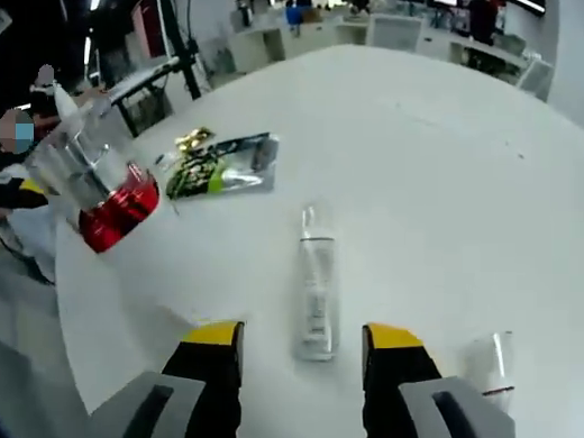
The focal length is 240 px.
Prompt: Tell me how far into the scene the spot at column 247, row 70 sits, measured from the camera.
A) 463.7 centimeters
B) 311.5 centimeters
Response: B

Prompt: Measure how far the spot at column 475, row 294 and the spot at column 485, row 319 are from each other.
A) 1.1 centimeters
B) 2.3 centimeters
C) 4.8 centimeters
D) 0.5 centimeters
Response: B

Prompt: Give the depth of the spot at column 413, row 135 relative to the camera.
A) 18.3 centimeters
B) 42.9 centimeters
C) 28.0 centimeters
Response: C

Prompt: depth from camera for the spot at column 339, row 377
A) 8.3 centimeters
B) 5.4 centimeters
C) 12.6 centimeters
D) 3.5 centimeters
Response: C

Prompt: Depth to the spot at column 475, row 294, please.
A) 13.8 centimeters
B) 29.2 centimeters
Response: A

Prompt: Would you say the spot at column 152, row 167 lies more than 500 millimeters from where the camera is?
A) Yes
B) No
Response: B

